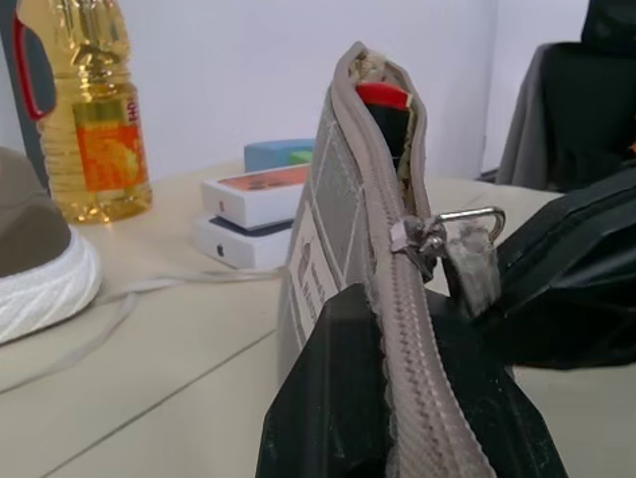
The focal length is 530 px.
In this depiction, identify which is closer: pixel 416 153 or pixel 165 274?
pixel 416 153

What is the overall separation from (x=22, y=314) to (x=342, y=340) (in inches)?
12.08

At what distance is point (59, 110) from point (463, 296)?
507 mm

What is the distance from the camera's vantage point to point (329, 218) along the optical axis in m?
0.126

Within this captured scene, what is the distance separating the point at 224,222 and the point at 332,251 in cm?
33.1

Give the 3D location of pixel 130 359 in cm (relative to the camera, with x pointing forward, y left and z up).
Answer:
(29.8, 10.6, -6.8)

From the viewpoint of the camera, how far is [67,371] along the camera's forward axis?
0.288m

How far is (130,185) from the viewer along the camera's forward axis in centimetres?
53.7

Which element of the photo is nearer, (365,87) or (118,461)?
(365,87)

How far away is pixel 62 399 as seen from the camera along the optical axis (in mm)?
266

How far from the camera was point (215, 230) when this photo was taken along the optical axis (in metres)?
0.434

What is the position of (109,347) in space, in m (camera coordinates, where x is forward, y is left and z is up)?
(0.311, 0.123, -0.064)

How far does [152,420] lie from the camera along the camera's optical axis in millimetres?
248

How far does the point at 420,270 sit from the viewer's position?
7.9 centimetres

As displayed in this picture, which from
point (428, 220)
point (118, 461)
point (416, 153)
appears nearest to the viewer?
point (428, 220)

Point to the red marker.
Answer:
(383,96)

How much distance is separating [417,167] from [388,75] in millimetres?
48

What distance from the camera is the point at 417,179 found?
10.5 centimetres
